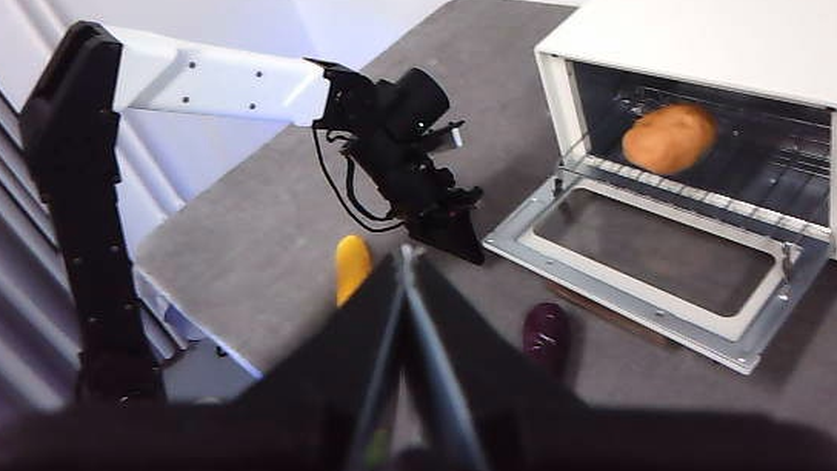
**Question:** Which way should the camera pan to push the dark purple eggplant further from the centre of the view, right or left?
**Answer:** Left

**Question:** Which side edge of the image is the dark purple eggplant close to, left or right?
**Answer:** Right

